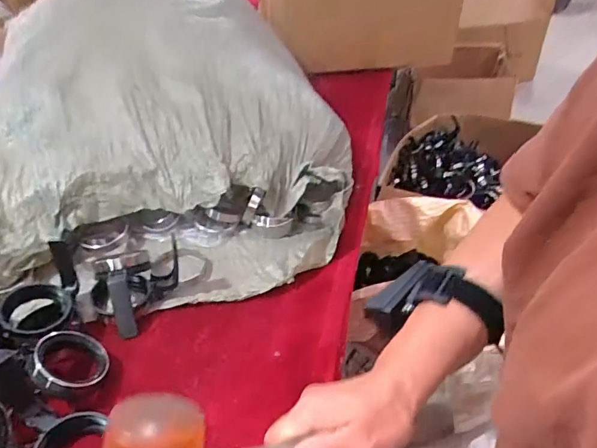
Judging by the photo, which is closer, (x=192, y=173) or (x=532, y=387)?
(x=532, y=387)

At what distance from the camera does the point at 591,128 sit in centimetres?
24.2

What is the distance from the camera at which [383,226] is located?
0.950 m

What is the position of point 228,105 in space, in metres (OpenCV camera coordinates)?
(-0.117, -0.191, 0.756)

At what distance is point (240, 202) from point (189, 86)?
27.8 centimetres

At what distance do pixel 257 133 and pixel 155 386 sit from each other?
0.424 meters

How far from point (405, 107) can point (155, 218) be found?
1737 mm

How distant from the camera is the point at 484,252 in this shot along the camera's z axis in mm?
346

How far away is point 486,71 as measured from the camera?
267.3 centimetres

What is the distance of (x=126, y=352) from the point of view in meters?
0.478

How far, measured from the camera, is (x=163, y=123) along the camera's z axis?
74.4 cm

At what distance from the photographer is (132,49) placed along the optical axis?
2.802ft

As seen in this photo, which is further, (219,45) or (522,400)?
(219,45)

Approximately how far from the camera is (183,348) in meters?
0.487

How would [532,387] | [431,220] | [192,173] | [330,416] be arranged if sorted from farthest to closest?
1. [431,220]
2. [192,173]
3. [330,416]
4. [532,387]

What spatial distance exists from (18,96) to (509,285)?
0.814 m

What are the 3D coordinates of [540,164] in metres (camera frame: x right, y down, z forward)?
(0.157, -0.038, 0.322)

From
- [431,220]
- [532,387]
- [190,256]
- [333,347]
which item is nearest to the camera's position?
[532,387]

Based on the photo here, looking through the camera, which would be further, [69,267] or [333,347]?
[69,267]

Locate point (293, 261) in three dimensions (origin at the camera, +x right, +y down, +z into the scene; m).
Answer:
(-0.009, 0.051, 0.610)

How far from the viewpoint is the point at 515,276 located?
307 millimetres

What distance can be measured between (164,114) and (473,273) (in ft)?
1.933

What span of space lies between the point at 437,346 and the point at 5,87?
0.819 m
